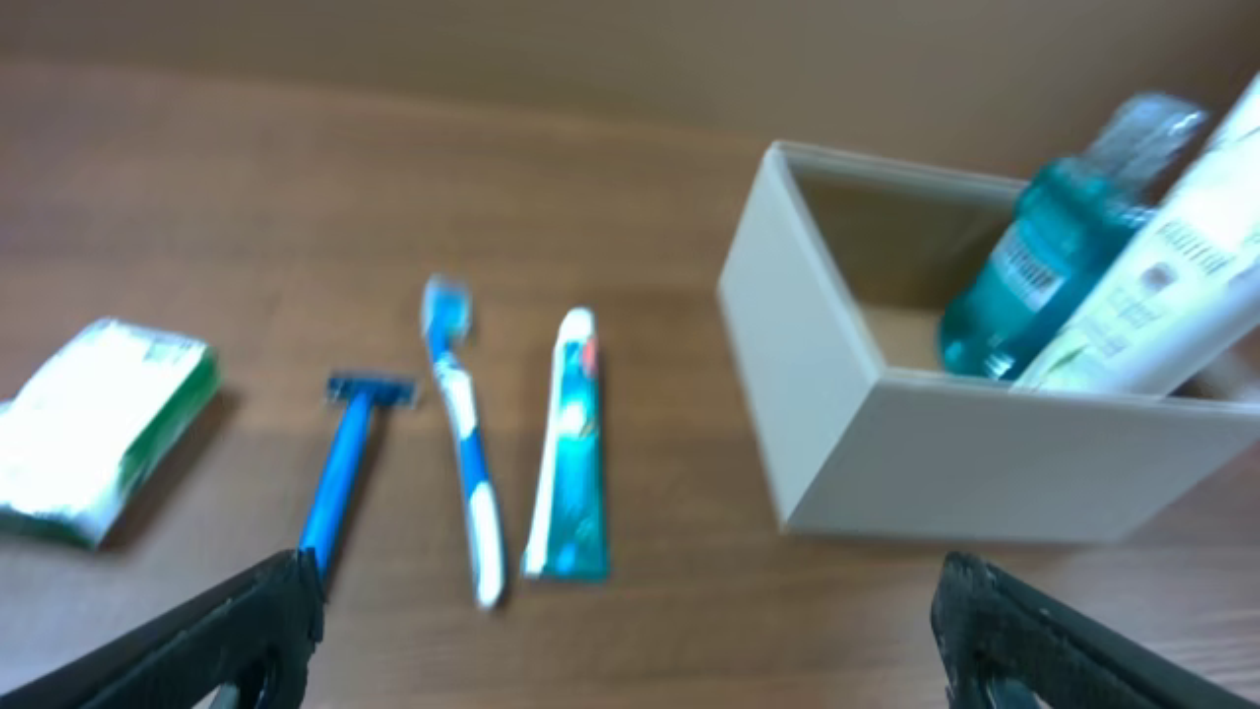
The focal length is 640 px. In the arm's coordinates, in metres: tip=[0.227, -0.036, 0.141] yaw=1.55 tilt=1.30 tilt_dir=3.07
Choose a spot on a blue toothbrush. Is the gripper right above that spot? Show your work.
Blue toothbrush: pixel (447, 304)
Spot straight below the gripper: below the image
Gap right in the image ~ -0.075 m
Gap up in the image ~ 0.231 m
Image right, in the arm's axes = (cos(yaw), sin(yaw)) = (cos(1.55), sin(1.55)) = (0.021, 1.000)
Image up, in the arm's axes = (-sin(yaw), cos(yaw)) = (-1.000, 0.021)
Move = gap right * image right + gap up * image up = -0.075 * (0.021, 1.000) + 0.231 * (-1.000, 0.021) = (-0.233, -0.070) m
Goal = tip + move = (0.227, -0.036) + (-0.233, -0.070) = (-0.006, -0.106) m
Length of the move = sqrt((-0.233)**2 + (-0.070)**2) = 0.243 m
Lined up (within 0.02 m)? 0.243 >= 0.02, so no
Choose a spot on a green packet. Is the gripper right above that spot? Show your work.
Green packet: pixel (111, 400)
Spot straight below the gripper: below the image
Gap right in the image ~ -0.185 m
Gap up in the image ~ 0.125 m
Image right, in the arm's axes = (cos(yaw), sin(yaw)) = (cos(1.55), sin(1.55)) = (0.021, 1.000)
Image up, in the arm's axes = (-sin(yaw), cos(yaw)) = (-1.000, 0.021)
Move = gap right * image right + gap up * image up = -0.185 * (0.021, 1.000) + 0.125 * (-1.000, 0.021) = (-0.129, -0.182) m
Goal = tip + move = (0.227, -0.036) + (-0.129, -0.182) = (0.098, -0.218) m
Length of the move = sqrt((-0.129)**2 + (-0.182)**2) = 0.223 m
Lined up (within 0.02 m)? 0.223 >= 0.02, so no
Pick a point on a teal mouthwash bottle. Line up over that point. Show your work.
Teal mouthwash bottle: pixel (1083, 213)
Spot straight below the gripper: below the image
Gap right in the image ~ 0.235 m
Gap up in the image ~ 0.233 m
Image right, in the arm's axes = (cos(yaw), sin(yaw)) = (cos(1.55), sin(1.55)) = (0.021, 1.000)
Image up, in the arm's axes = (-sin(yaw), cos(yaw)) = (-1.000, 0.021)
Move = gap right * image right + gap up * image up = 0.235 * (0.021, 1.000) + 0.233 * (-1.000, 0.021) = (-0.228, 0.240) m
Goal = tip + move = (0.227, -0.036) + (-0.228, 0.240) = (-0.001, 0.204) m
Length of the move = sqrt((-0.228)**2 + 0.240**2) = 0.331 m
Lined up before the move (within 0.02 m)? 0.331 >= 0.02, so no
